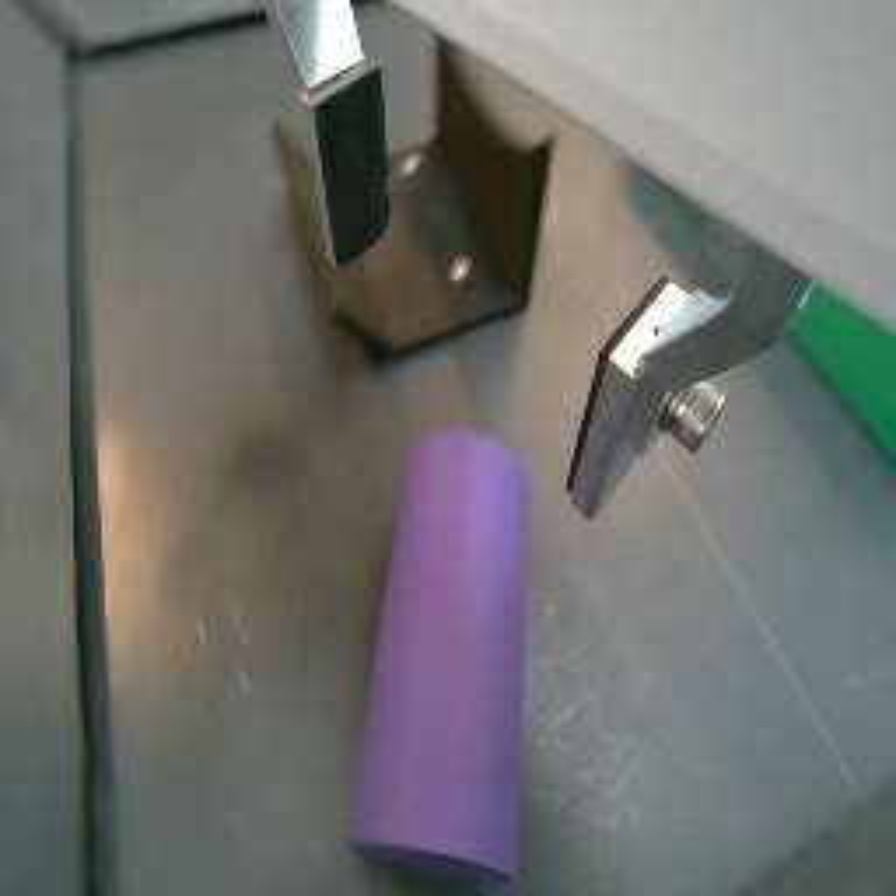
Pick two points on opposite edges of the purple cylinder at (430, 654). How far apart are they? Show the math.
Real size ≈ 4.5 cm
Edge pixels: (379, 651), (523, 660)
Size in the image = sqrt((523 - 379)^2 + (660 - 651)^2) = 144 px
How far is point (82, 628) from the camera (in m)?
0.212
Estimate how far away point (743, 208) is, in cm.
6.2
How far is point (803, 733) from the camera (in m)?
0.198
